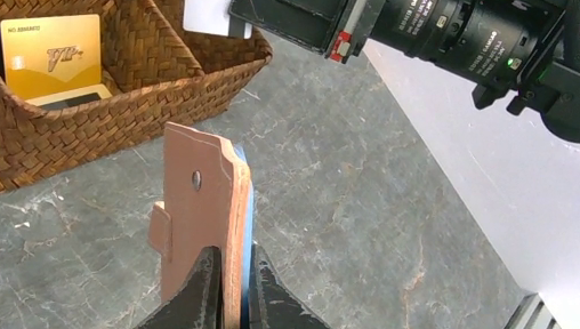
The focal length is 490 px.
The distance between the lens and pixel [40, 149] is 271 millimetres.
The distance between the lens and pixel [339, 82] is 710 millimetres.
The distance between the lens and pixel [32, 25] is 315 millimetres.
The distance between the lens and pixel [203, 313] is 91 millimetres.
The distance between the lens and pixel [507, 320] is 661 millimetres.
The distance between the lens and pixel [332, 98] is 668 millimetres.
